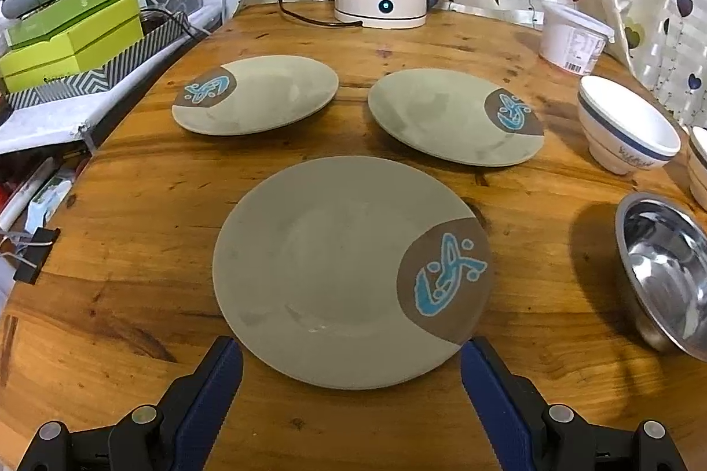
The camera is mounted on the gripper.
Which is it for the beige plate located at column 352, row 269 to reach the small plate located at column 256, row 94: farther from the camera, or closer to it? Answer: farther
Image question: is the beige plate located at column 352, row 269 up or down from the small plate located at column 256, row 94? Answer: down
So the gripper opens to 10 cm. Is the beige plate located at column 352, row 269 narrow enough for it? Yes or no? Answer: no
